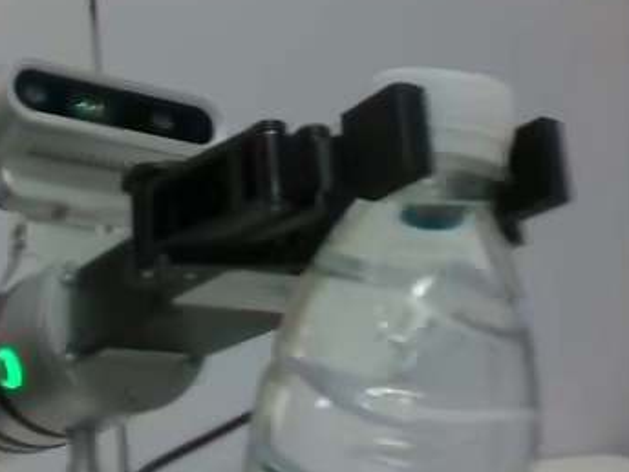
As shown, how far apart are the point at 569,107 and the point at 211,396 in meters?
0.34

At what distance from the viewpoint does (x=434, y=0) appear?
0.80 meters

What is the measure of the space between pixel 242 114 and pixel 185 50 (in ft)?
0.20

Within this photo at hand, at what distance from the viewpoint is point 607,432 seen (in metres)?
0.87

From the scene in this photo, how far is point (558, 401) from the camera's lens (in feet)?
2.82

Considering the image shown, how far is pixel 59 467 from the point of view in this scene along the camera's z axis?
78.1 cm

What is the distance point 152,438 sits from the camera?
79.6cm

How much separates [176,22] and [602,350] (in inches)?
15.95

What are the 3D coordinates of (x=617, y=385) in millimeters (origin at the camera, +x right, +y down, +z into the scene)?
(231, 114, 869)

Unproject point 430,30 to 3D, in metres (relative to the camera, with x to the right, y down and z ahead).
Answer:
(0.083, -0.148, 0.801)

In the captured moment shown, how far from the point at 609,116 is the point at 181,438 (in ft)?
1.30

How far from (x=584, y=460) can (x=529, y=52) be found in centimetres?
31.0

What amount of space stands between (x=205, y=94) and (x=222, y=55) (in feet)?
0.10

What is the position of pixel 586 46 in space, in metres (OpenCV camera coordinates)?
(0.200, -0.140, 0.831)

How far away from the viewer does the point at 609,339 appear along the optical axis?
0.86 metres

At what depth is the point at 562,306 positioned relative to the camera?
2.791 ft

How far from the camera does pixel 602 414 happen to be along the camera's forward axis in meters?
0.87

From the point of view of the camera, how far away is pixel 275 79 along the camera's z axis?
2.552ft
